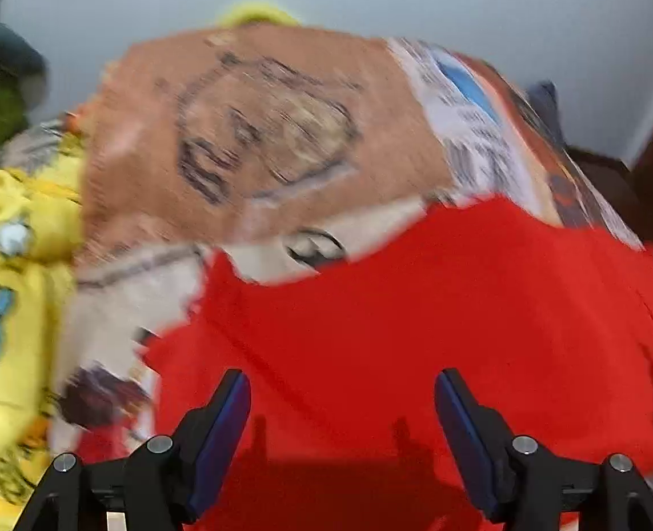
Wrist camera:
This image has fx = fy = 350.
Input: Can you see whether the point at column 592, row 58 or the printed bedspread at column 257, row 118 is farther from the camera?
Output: the point at column 592, row 58
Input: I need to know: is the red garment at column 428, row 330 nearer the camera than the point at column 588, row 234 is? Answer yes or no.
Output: yes
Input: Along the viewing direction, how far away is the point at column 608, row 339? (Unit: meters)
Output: around 0.193 m
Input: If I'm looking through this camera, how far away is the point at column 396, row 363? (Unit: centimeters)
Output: around 21.1 cm
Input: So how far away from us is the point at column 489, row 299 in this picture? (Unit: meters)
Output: around 0.229 m
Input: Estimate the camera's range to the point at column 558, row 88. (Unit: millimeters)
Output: around 1212 mm
